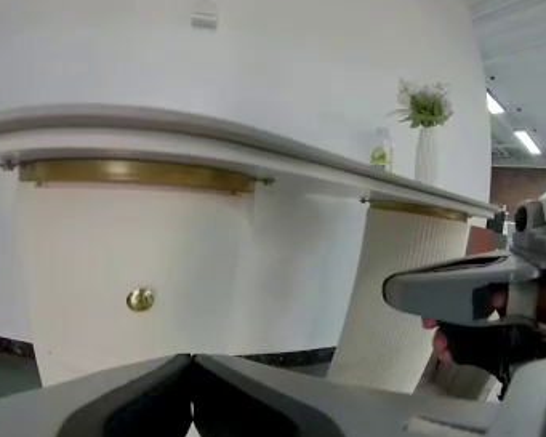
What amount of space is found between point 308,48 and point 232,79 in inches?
13.94

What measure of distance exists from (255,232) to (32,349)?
100.8cm

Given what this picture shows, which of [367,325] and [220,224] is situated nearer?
[220,224]

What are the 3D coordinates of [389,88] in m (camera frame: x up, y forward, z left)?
(0.585, 1.083, -0.560)

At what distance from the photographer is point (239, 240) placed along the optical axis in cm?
33.7

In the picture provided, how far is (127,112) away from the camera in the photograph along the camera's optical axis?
132mm

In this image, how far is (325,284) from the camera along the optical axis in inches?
40.10

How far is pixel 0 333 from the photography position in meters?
0.482

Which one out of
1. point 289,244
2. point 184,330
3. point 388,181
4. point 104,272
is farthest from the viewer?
point 289,244

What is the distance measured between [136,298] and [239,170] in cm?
18.2

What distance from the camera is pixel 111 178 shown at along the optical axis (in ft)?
0.646

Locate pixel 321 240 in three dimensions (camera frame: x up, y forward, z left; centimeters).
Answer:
(-8.6, 98.3, -18.9)

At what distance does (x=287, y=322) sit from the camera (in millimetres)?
967

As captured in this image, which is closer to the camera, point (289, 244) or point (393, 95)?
point (289, 244)

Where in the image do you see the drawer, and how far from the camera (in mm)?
(144, 253), 217 mm

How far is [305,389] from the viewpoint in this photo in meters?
0.069

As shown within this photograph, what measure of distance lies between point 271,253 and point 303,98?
590 millimetres

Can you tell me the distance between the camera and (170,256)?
0.236 metres
